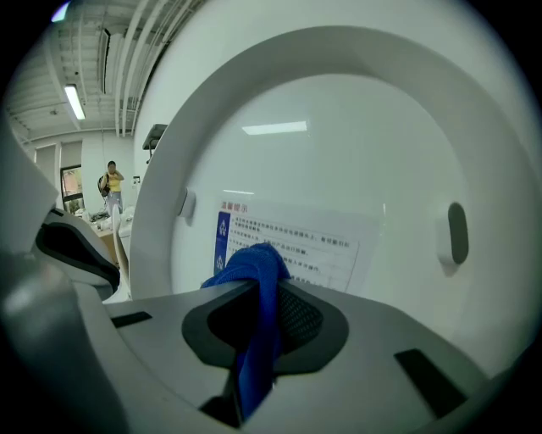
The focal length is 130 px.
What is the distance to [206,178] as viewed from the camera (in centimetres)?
14.7

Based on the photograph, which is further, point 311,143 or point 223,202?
point 223,202

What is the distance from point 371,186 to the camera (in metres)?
0.071

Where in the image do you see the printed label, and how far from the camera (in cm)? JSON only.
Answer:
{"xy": [313, 242], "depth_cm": 9.0}

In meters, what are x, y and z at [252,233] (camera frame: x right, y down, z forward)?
(-0.015, 0.015, 0.115)

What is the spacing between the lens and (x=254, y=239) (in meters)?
0.114

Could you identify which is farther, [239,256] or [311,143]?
[239,256]

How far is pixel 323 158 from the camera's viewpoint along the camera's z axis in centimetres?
8.7

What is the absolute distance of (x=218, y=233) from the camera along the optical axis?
0.136 meters

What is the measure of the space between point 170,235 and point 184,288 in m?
0.092

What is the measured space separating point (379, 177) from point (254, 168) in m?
0.102

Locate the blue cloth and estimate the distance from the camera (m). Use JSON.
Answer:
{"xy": [255, 270], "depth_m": 0.098}

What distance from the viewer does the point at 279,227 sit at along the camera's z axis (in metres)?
0.103

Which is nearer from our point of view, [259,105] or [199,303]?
[199,303]

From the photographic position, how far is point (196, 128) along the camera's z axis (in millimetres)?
139

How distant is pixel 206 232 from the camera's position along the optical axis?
14.5 cm

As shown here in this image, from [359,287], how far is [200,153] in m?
0.224

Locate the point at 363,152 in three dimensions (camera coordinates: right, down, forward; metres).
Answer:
(0.066, -0.045, 0.072)
